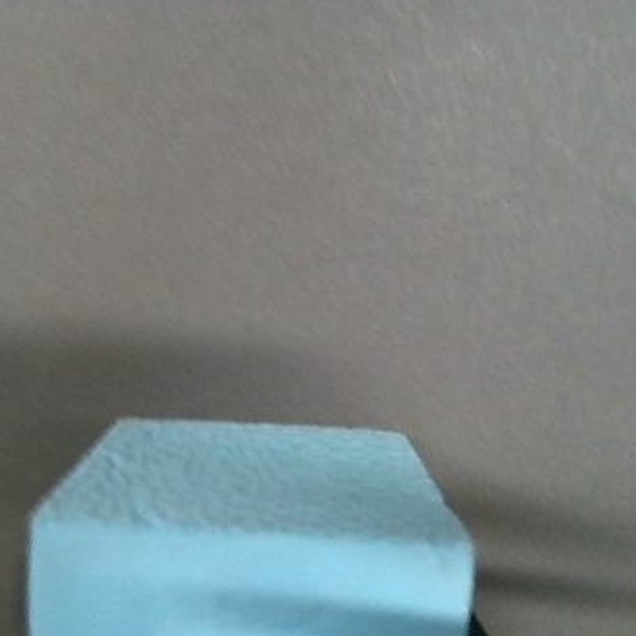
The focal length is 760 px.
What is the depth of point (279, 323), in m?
0.157
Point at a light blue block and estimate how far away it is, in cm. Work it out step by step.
Location: (253, 588)
Edges: (30, 580), (469, 604)
Apparent span = √((469 - 30)² + (604 - 580)²) = 440 px
True span ≈ 6.0 cm
Distance from the camera = focal length × true span / apparent span = 760 × 6.0 / 440 = 10.4 cm
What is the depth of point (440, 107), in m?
0.151
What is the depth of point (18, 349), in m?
0.162
